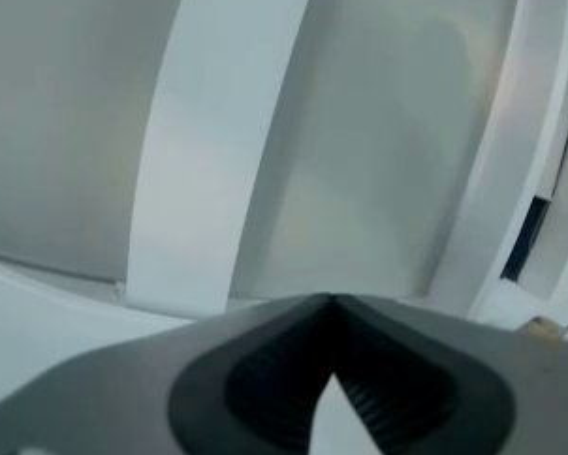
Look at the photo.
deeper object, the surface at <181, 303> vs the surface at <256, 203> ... The surface at <256, 203>
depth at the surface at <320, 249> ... 86.2 centimeters
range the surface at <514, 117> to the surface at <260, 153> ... 93.8 centimeters
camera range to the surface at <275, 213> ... 76.6 centimeters
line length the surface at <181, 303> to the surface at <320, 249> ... 42.3 centimeters
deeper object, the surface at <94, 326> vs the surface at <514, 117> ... The surface at <514, 117>
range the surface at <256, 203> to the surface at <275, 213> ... 6.0 centimeters
